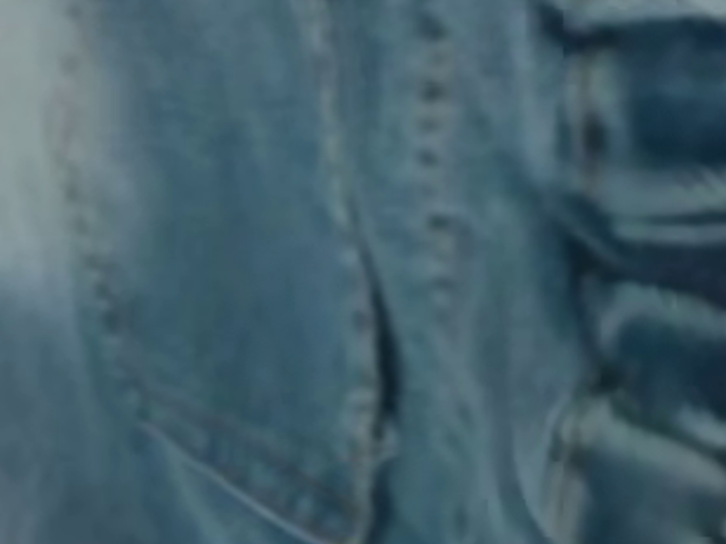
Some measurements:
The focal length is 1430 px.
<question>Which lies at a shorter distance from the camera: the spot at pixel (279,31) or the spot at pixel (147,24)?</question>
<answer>The spot at pixel (279,31)</answer>
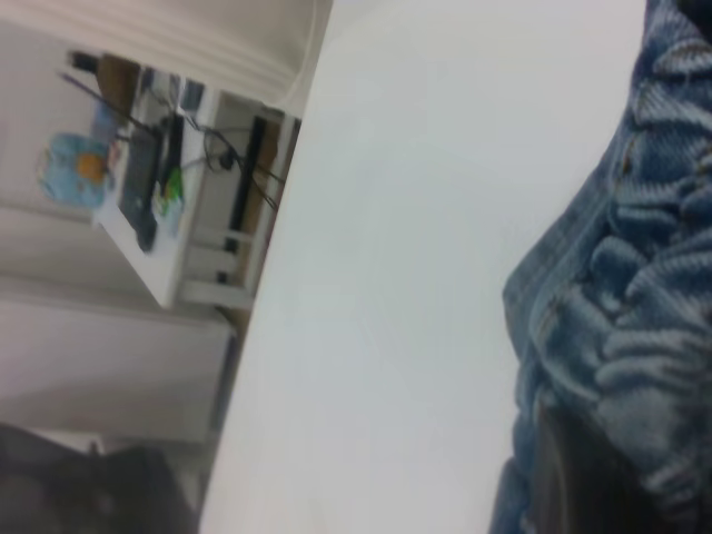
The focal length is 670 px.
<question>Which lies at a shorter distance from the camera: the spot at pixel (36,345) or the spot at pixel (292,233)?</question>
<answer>The spot at pixel (292,233)</answer>
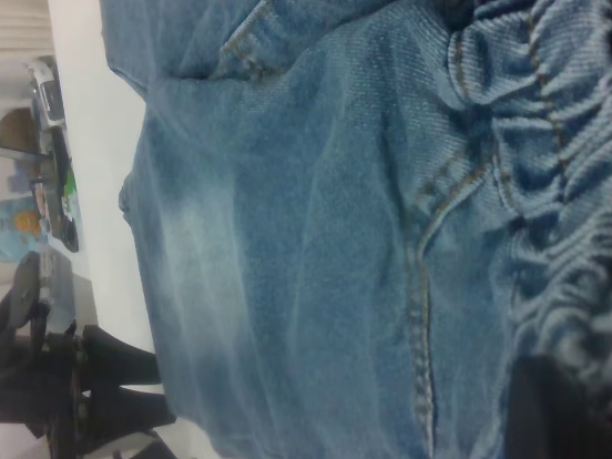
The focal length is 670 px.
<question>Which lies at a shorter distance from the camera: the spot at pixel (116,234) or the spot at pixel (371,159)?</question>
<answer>The spot at pixel (371,159)</answer>
